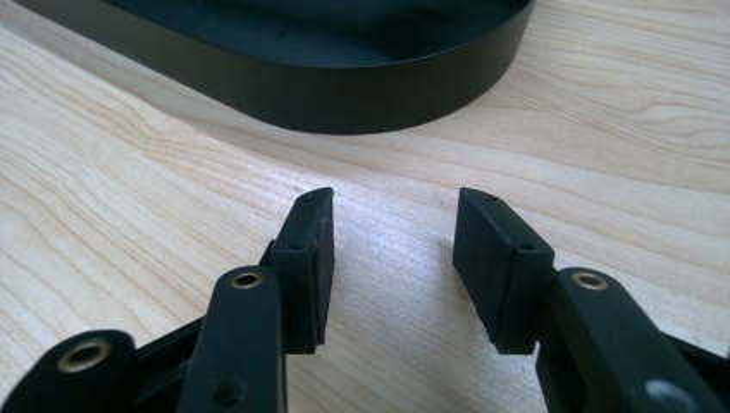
Given the spot at pixel (95, 100) and the spot at pixel (620, 233), return the one closer to the camera. -> spot at pixel (620, 233)
Looking at this photo, what's the depth of the spot at pixel (476, 271)? Measure in centimetres. -> 8.5
Distance of the spot at pixel (21, 172) from the lens? Measure in centimetres. -> 13.0
please estimate depth for the spot at pixel (336, 203)
Measure in centimetres. -> 12.0
